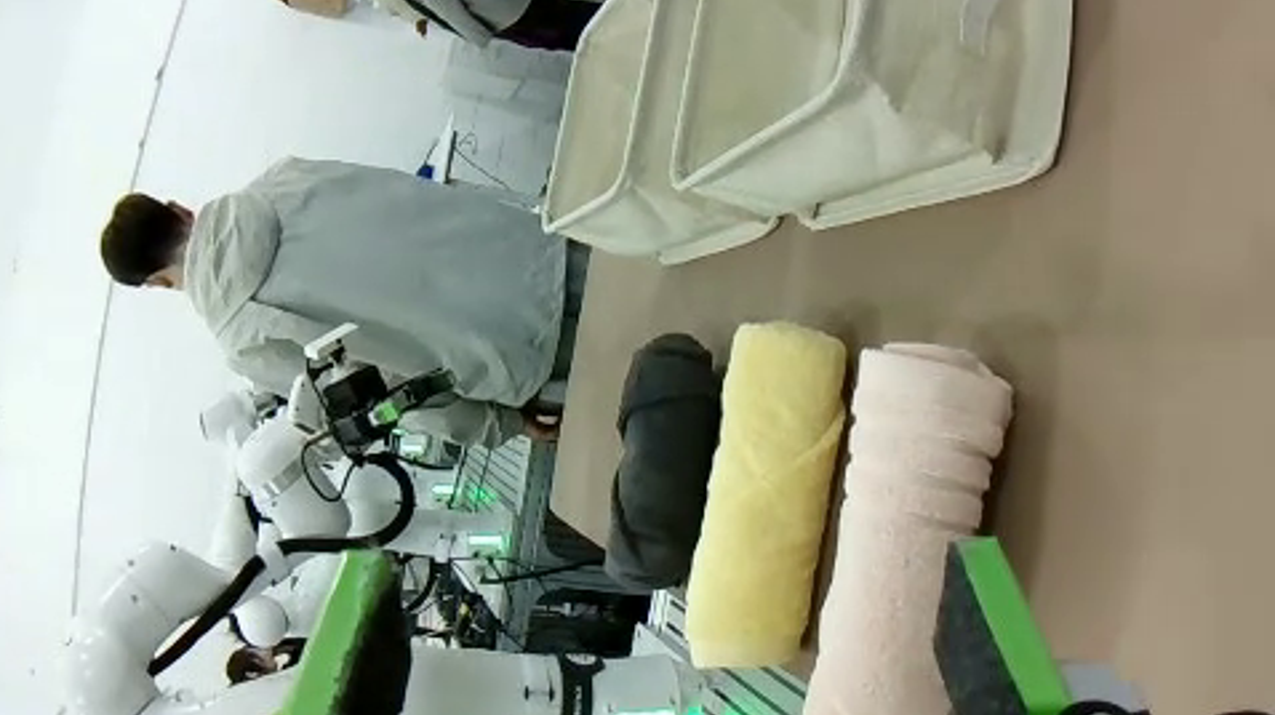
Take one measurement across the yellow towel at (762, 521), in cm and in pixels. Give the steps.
Real span ~ 21.8 cm
Opposite edges: (737, 664), (798, 325)
Apparent span = sqrt((798 - 737)**2 + (664 - 325)**2) = 344 px
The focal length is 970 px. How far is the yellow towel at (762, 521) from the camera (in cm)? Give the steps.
Depth = focal length * real span / apparent span = 970 * 21.8 / 344 = 61.5 cm
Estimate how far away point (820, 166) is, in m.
0.550
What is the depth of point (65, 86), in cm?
413.9
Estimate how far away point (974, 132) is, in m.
0.468
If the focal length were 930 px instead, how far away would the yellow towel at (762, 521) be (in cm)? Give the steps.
Depth = focal length * real span / apparent span = 930 * 21.8 / 344 = 58.9 cm
